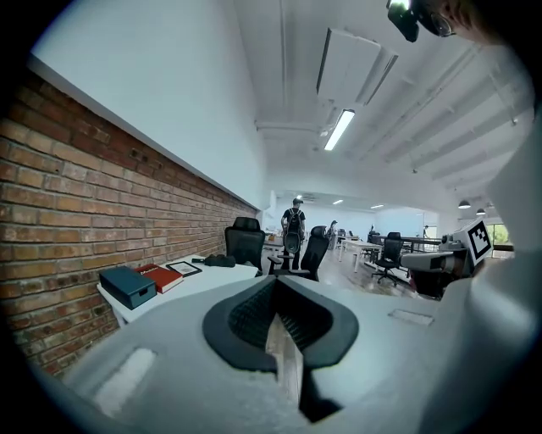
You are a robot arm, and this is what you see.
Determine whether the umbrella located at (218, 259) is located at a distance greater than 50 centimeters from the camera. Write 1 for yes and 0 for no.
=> 1
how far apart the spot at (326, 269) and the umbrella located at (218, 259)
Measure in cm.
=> 323 centimeters.
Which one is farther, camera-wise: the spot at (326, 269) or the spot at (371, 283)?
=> The spot at (326, 269).
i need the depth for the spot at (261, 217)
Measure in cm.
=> 368 centimeters.
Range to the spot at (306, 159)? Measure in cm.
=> 353 centimeters.
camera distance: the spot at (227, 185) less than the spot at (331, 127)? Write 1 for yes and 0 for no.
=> 1
